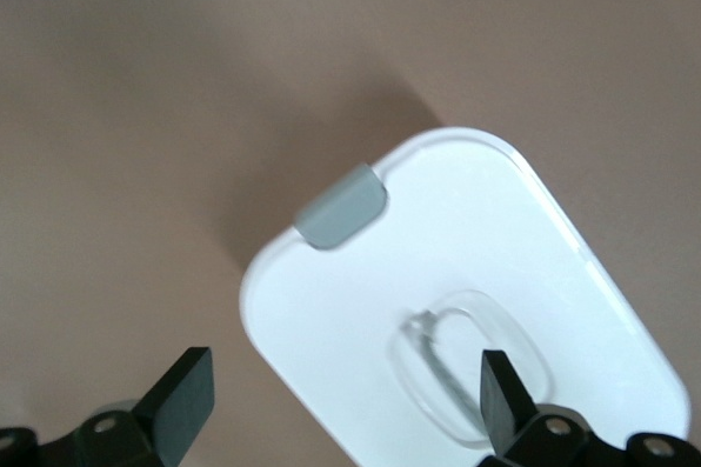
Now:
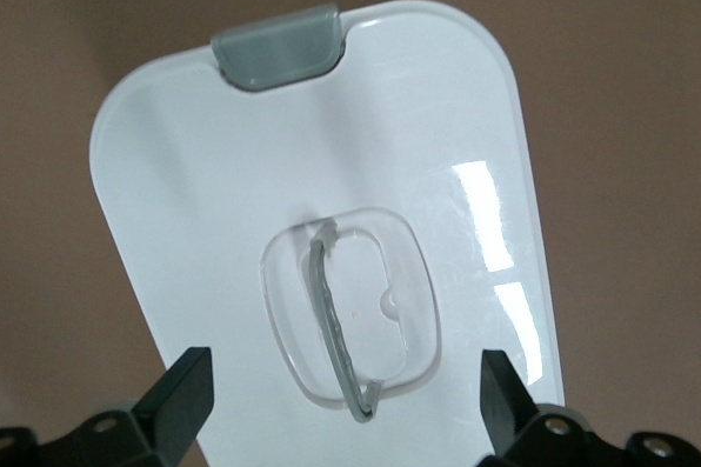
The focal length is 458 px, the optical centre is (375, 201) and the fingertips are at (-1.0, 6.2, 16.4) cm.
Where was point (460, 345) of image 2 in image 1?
[565, 366]
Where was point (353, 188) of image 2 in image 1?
[433, 284]
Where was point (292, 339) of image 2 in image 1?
[435, 408]
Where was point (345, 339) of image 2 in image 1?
[471, 396]
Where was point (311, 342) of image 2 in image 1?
[447, 406]
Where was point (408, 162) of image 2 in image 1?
[467, 251]
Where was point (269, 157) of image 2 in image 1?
[365, 285]
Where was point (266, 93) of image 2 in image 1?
[346, 244]
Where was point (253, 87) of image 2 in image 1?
[335, 243]
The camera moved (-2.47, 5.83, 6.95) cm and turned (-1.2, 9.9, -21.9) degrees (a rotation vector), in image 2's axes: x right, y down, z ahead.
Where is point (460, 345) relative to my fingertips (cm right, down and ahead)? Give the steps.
In image 1: (565, 366)
Lens distortion: small
With the camera's turn undone = (565, 366) rotated by (1.2, -9.9, 21.9) degrees = (410, 390)
Parallax in x = 410 − 460 = -50 px
Pixels from centre = 410 − 375 = 35 px
Depth = (focal length × move right − pixels from centre × move ahead) ÷ parallax = (458 × (-2.47) − 35 × 6.95) ÷ (-50) = (-1131.26 − 243.25) ÷ (-50) = -1374.51 ÷ (-50) = 27.5 cm
Right of the camera = (x − centre x) × depth ÷ focal length = (460 − 375) × 27.5 ÷ 458 = 5.1 cm
Down from the camera = (y − centre y) × depth ÷ focal length = (345 − 201) × 27.5 ÷ 458 = 8.6 cm
From the fingertips = (right, down, depth) − fingertips = (5.1, 8.6, 27.5) − (-1.0, 6.2, 16.4) = (6.1, 2.4, 11.1) cm
Between the fingers? no
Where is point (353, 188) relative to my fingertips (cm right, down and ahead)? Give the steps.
In image 1: (433, 284)
Lens distortion: small
With the camera's turn undone = (433, 284) rotated by (1.2, -9.9, 21.9) degrees = (322, 275)
Parallax in y = 275 − 188 = 87 px
Pixels from centre = 275 − 201 = 74 px
Depth = (focal length × move down − pixels from centre × move ahead) ÷ parallax = (458 × 5.83 − 74 × 6.95) ÷ 87 = (2670.14 − 514.3) ÷ 87 = 2155.84 ÷ 87 = 24.8 cm
Right of the camera = (x − centre x) × depth ÷ focal length = (353 − 375) × 24.8 ÷ 458 = -1.2 cm
Down from the camera = (y − centre y) × depth ÷ focal length = (188 − 201) × 24.8 ÷ 458 = -0.7 cm
From the fingertips = (right, down, depth) − fingertips = (-1.2, -0.7, 24.8) − (-1.0, 6.2, 16.4) = (-0.2, -6.9, 8.4) cm
Between the fingers? no
